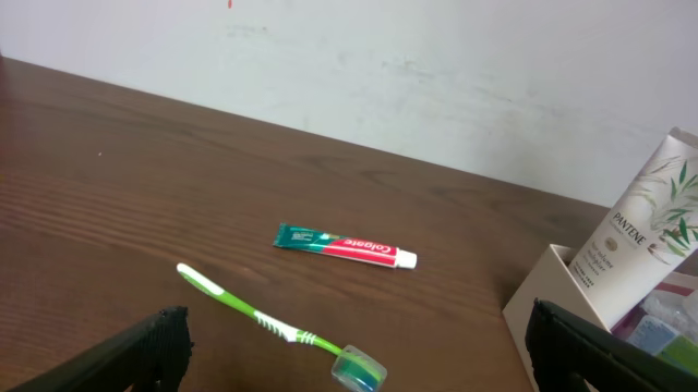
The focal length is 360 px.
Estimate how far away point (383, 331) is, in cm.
30.3
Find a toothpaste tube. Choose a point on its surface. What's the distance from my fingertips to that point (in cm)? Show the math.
Where the fingertips would meet: pixel (348, 321), depth ~ 9.5 cm
Toothpaste tube: pixel (309, 240), depth ~ 36.2 cm
Forward = object depth - fingertip depth = 36.2 - 9.5 = 26.7 cm
Right of the fingertips ~ -4.3 cm
Down from the fingertips ~ 1.1 cm
Total distance = sqrt(forward**2 + right**2 + down**2) = sqrt(26.7**2 + (-4.3)**2 + 1.1**2) = 27.1 cm
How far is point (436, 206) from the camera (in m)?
0.51
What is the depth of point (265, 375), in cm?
24.7
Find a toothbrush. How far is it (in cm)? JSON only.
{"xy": [360, 371], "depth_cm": 25.2}
